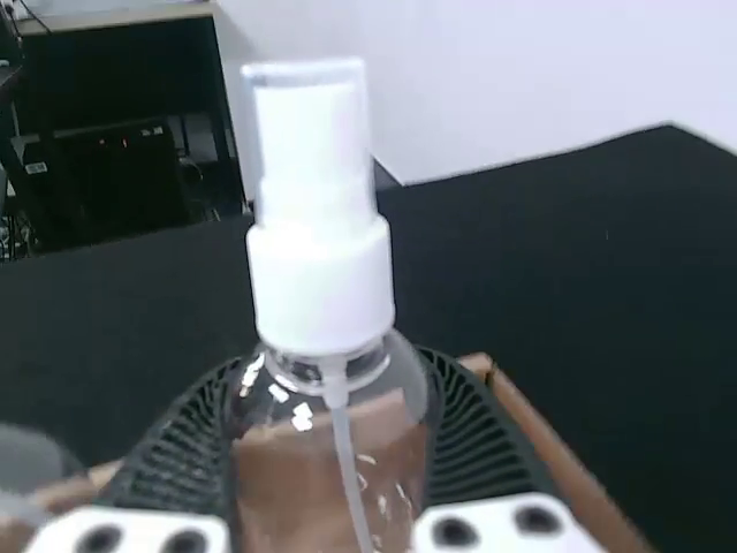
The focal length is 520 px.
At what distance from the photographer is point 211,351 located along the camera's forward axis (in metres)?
0.23

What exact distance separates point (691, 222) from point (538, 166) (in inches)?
3.84

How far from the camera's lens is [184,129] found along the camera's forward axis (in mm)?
1649

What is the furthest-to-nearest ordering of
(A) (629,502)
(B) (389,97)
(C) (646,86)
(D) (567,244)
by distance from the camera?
1. (B) (389,97)
2. (C) (646,86)
3. (D) (567,244)
4. (A) (629,502)

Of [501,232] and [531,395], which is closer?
[531,395]

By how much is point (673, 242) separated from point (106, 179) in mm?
1495

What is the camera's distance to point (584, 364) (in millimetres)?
233

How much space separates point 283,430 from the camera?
96 millimetres

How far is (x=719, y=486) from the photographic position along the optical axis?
187mm

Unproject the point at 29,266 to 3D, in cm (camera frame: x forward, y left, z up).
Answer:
(28.2, 17.8, 0.2)

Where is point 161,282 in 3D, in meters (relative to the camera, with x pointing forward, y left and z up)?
(0.264, 0.100, -0.006)

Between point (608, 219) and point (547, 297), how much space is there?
7.9 cm

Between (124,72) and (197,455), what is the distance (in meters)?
1.63

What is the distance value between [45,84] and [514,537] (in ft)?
5.45

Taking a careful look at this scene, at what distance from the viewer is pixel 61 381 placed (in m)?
0.22

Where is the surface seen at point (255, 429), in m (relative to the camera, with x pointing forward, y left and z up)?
(0.097, 0.020, -0.029)

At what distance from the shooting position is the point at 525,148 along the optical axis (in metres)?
0.63

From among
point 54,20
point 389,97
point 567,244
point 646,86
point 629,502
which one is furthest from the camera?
point 54,20

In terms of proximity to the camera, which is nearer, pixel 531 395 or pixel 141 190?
pixel 531 395

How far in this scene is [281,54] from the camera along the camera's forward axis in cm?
153.4

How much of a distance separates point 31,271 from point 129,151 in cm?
131.8

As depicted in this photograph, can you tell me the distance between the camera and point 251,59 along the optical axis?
1.56 meters

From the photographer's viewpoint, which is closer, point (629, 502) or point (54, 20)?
point (629, 502)
